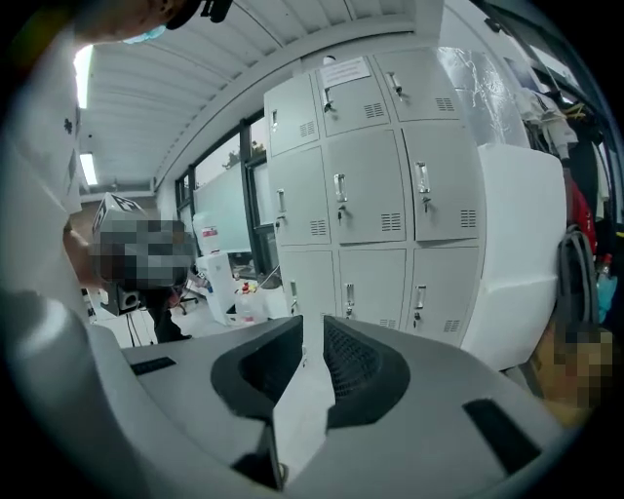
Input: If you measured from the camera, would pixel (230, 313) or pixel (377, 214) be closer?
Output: pixel (377, 214)
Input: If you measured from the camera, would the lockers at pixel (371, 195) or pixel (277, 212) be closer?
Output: the lockers at pixel (371, 195)
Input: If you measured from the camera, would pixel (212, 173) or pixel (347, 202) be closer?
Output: pixel (347, 202)
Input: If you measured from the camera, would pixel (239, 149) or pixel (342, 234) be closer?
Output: pixel (342, 234)
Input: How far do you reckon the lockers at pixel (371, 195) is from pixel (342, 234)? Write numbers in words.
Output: nineteen centimetres
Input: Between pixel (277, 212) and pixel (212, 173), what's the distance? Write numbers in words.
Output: one hundred ninety-two centimetres
